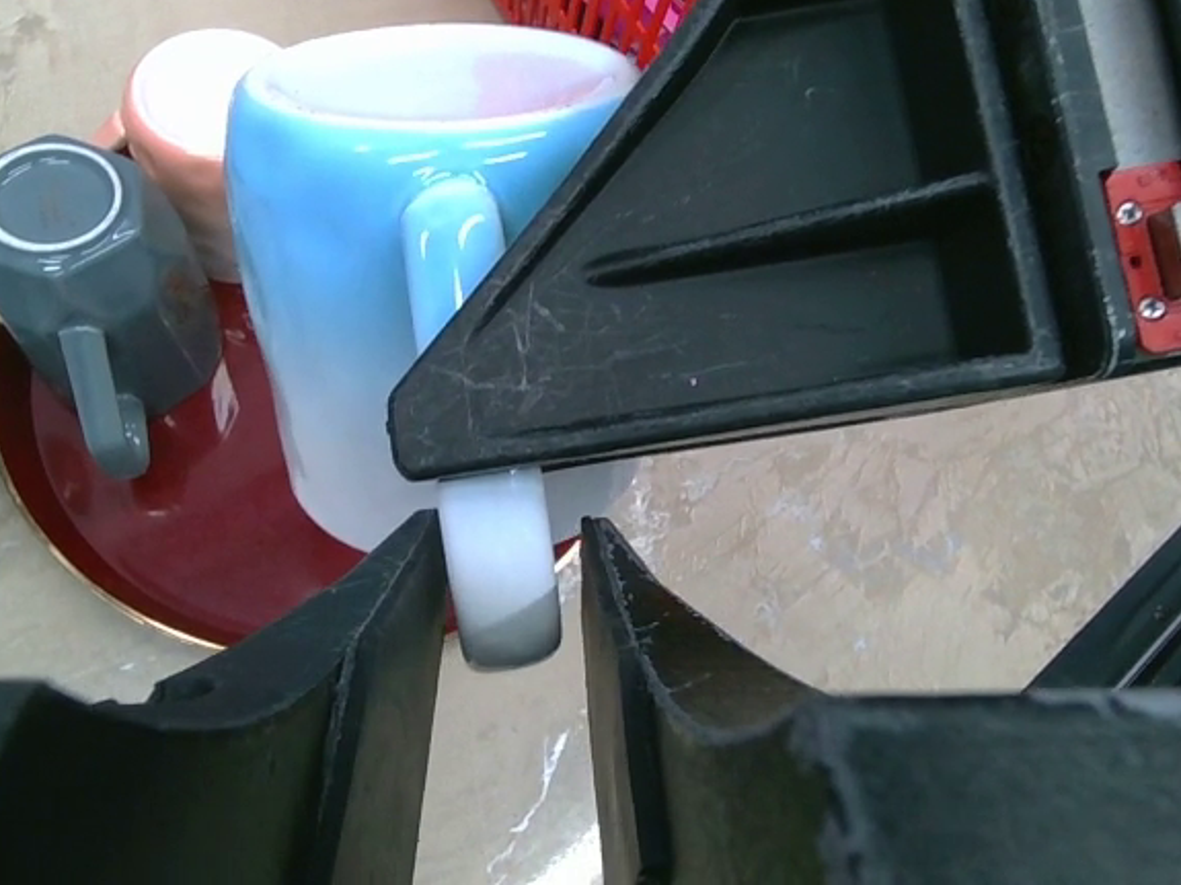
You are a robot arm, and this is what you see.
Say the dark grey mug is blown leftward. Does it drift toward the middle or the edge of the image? the edge
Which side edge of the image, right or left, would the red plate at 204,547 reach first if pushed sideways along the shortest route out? left
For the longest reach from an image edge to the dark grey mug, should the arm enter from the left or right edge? right
